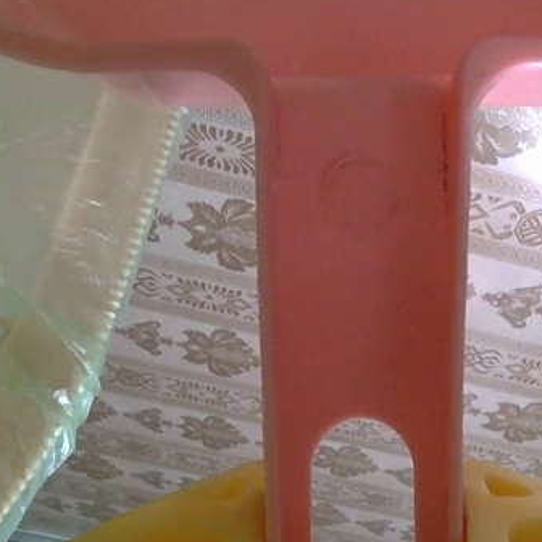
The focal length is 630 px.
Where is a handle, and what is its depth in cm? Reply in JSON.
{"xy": [365, 165], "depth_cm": 7.8}
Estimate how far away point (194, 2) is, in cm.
10.9
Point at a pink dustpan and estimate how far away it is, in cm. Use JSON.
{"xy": [365, 4], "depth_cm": 11.0}
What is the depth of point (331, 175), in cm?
7.7
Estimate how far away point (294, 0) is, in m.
0.110
